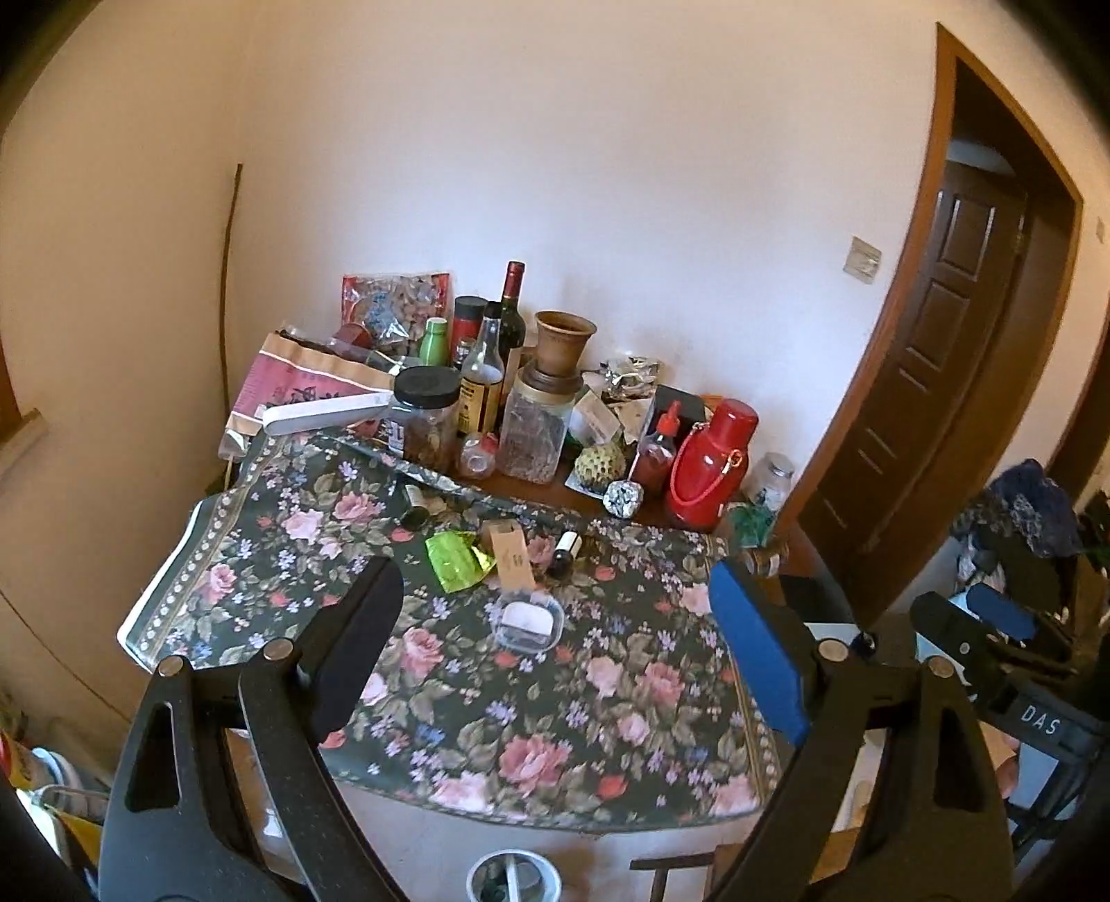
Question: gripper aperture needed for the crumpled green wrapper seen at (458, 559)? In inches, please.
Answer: Close to 2.4 inches.

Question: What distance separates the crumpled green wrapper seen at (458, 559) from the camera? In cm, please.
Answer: Roughly 46.9 centimeters.

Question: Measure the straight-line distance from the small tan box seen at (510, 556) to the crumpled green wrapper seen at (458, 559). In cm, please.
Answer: Straight line: 6.0 centimeters.

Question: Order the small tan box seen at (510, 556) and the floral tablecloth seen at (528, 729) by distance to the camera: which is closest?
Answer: Pretty sure it's the floral tablecloth.

